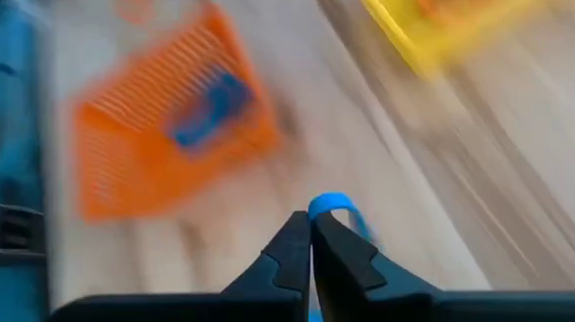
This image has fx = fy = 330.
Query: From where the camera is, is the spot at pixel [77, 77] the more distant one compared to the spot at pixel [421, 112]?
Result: Yes
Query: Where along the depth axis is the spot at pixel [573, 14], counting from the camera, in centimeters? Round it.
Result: 21 centimetres
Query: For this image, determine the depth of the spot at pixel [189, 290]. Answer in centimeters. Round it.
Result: 24 centimetres
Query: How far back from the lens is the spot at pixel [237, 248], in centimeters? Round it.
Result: 23 centimetres
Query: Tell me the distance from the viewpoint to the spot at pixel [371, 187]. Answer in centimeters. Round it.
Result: 21 centimetres
